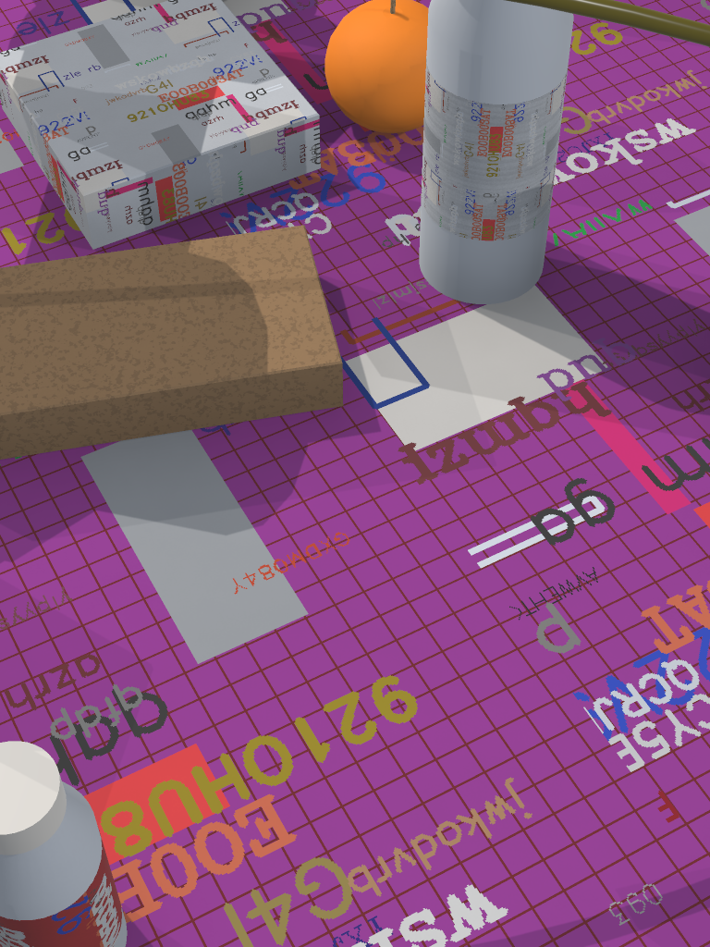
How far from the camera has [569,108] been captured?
817 mm

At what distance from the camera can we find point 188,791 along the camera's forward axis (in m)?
0.566

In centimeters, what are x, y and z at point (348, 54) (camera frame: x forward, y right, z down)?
(76.3, -0.3, -20.8)

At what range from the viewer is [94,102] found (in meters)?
0.766

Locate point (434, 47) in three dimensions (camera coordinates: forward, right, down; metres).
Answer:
(0.636, 0.033, -0.176)

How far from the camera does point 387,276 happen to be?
737 millimetres

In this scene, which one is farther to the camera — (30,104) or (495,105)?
(30,104)

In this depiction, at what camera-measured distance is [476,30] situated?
2.016 ft

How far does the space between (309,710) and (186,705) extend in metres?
0.047

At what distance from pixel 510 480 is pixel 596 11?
0.230 metres

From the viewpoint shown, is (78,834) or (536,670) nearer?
(78,834)

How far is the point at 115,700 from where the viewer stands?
23.23 inches

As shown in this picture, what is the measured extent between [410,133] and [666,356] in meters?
0.196

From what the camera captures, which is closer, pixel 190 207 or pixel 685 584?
pixel 685 584

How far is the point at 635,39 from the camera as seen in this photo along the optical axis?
0.856m

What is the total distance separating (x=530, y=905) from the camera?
53.7cm

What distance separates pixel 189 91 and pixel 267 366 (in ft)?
0.619
